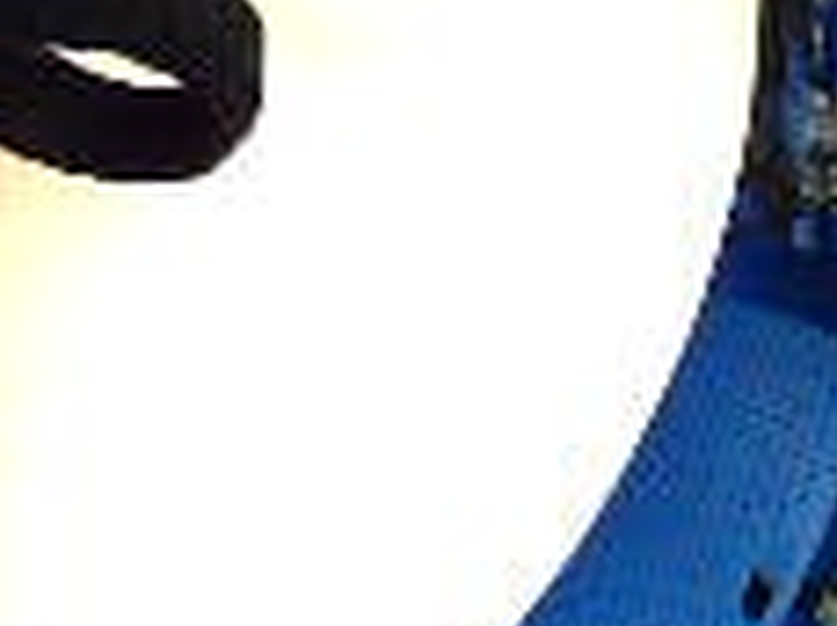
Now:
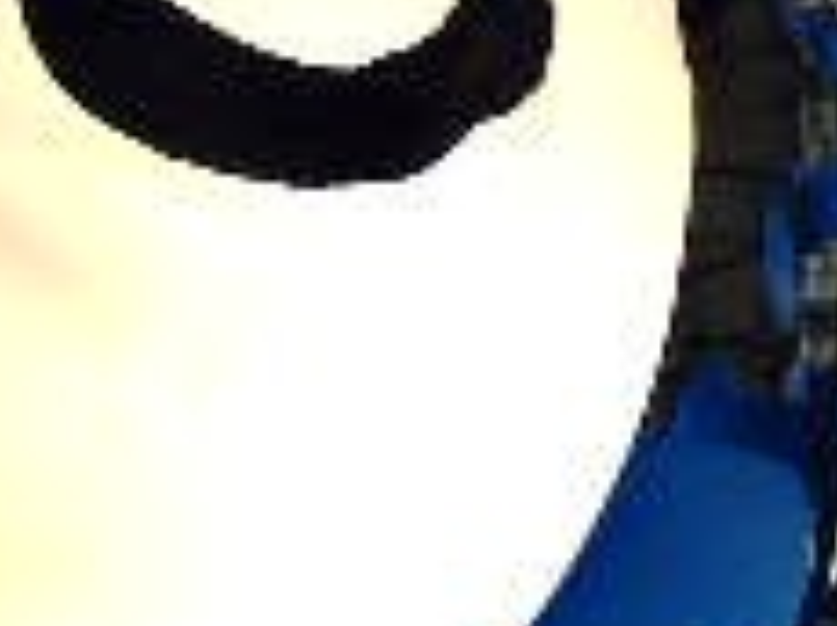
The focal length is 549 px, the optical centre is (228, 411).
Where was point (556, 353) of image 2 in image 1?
[649, 155]
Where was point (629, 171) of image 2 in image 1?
out of view
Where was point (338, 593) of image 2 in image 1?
out of view
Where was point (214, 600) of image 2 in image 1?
out of view
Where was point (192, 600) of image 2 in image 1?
out of view
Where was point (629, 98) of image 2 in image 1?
out of view
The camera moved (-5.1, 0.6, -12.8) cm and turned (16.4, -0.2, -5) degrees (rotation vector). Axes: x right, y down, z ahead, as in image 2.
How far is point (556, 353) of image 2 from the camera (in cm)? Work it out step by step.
Same point in image 1: (649, 155)
Lens distortion: too large to triangulate
Estimated depth ≈ 25.9 cm
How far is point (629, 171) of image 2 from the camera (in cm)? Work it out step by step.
Same point in image 1: out of view, so can't triangulate
Estimated depth ≈ 27.2 cm
